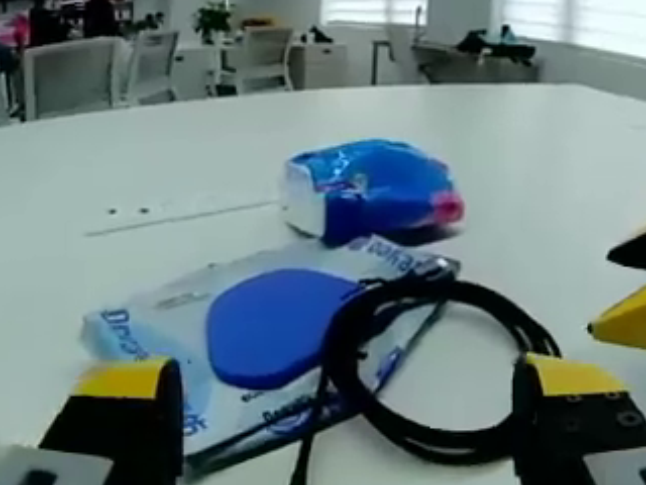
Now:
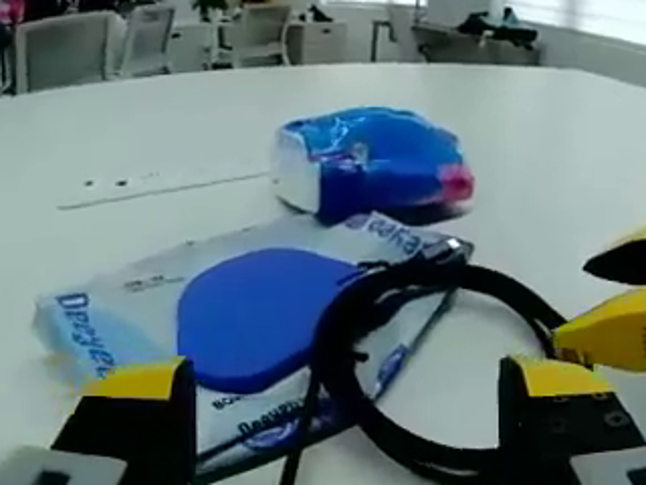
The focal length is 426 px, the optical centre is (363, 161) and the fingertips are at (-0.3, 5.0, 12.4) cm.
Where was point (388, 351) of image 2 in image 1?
[385, 352]
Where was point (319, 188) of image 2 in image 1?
[325, 215]
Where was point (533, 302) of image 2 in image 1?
[514, 312]
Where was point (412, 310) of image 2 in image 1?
[406, 319]
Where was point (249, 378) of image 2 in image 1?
[270, 377]
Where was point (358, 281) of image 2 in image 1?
[358, 296]
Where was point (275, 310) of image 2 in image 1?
[289, 320]
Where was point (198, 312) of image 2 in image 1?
[224, 323]
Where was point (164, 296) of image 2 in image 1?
[194, 311]
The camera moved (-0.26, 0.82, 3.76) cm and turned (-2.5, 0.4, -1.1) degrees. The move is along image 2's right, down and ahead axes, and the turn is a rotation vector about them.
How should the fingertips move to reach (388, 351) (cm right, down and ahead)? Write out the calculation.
Match in image 1: (385, 352)
Lens distortion: too large to triangulate
Estimated depth: about 18.4 cm
Right of the camera: about 1.2 cm
Down from the camera: about 8.8 cm
Offset = (right, down, depth) - fingertips = (1.2, 8.8, 18.4) - (-0.3, 5.0, 12.4) = (1.5, 3.8, 6.0) cm
Between the fingers? no
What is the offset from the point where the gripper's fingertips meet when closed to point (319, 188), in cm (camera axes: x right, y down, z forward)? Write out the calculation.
Match in image 1: (325, 215)
Lens distortion: small
Without the rotation = (325, 215) rotated by (2.5, -0.4, 1.1) degrees = (321, 195)
Parallax in y = 195 - 188 = 7 px, too small to triangulate
Estimated depth: about 28.0 cm
Right of the camera = (x - centre x) * depth / focal length = (319 - 363) * 28.0 / 426 = -2.9 cm
Down from the camera = (y - centre y) * depth / focal length = (188 - 161) * 28.0 / 426 = 1.8 cm
Offset = (right, down, depth) - fingertips = (-2.9, 1.8, 28.0) - (-0.3, 5.0, 12.4) = (-2.6, -3.2, 15.6) cm
Between the fingers? no
